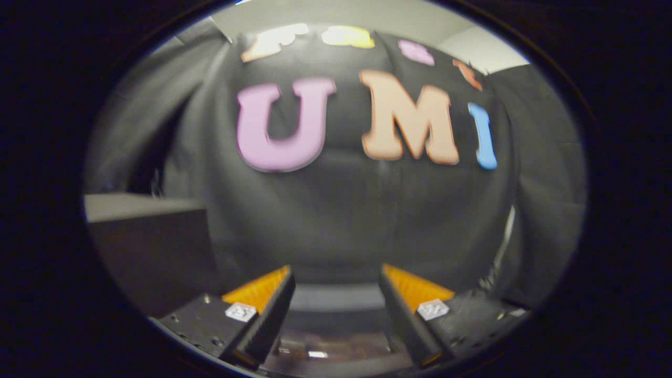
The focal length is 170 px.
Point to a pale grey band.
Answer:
[336,296]

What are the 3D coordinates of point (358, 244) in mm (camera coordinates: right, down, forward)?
(52, 163, 479)

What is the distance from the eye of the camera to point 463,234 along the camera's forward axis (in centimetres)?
51.4

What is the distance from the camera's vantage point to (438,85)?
47.3 centimetres

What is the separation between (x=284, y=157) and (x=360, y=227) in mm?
308

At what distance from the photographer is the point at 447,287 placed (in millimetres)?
524

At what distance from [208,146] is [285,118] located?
29.2 cm

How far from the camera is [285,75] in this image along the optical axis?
1.391 ft

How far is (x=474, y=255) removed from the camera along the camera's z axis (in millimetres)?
529

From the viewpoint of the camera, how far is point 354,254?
0.480m

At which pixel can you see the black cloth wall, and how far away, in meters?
(336, 220), 0.468 meters

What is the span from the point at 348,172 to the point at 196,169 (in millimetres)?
521

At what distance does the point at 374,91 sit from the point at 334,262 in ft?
2.044

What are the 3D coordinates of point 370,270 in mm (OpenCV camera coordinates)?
(94, 267, 489)

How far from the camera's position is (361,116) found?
453 millimetres

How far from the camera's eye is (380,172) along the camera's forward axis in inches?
18.47
